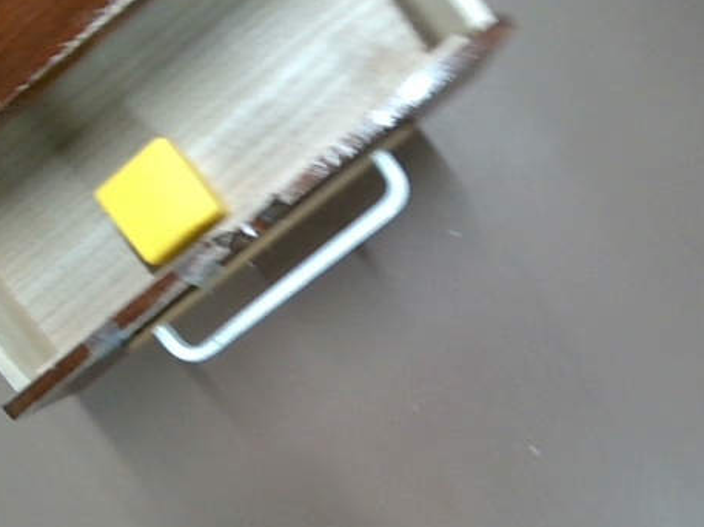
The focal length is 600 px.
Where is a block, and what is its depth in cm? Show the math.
Position in the image: (157, 201)
Edge pixels: (127, 162), (192, 242)
Apparent size = sqrt((192 - 127)^2 + (242 - 162)^2) = 103 px
Physical size: about 5.4 cm
Distance from the camera = focal length * physical size / apparent size = 600 * 5.4 / 103 = 31.5 cm
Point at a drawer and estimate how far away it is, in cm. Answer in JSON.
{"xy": [295, 96], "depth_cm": 35.2}
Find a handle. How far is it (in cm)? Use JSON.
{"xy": [295, 279], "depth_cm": 33.9}
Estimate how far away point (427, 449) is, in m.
0.494
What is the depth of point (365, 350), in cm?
49.0
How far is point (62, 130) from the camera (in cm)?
35.8
